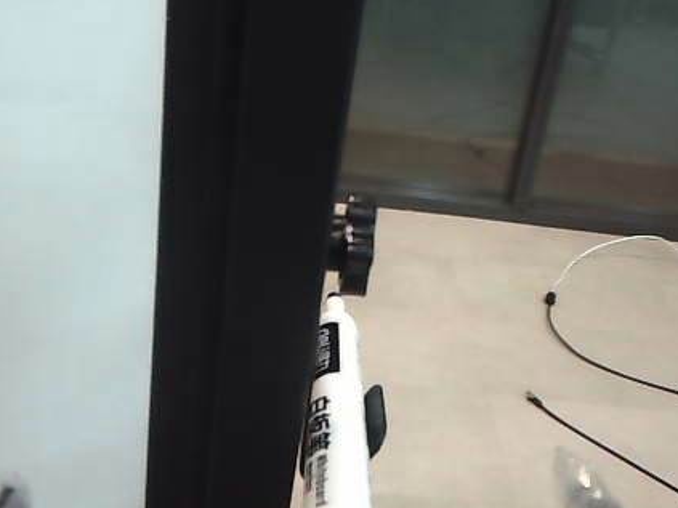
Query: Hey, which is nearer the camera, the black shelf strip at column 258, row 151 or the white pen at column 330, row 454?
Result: The black shelf strip
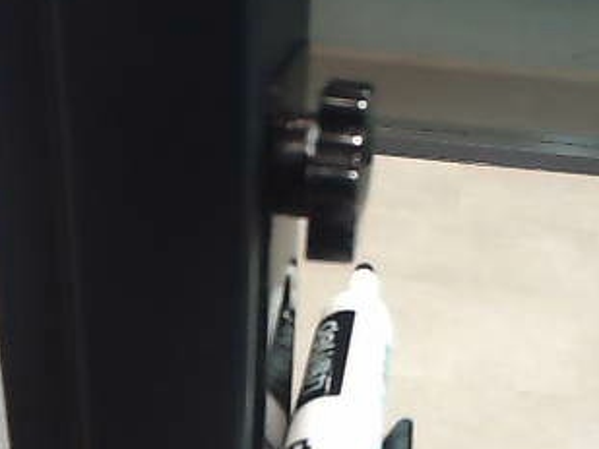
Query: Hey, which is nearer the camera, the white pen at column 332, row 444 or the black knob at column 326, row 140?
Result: The black knob
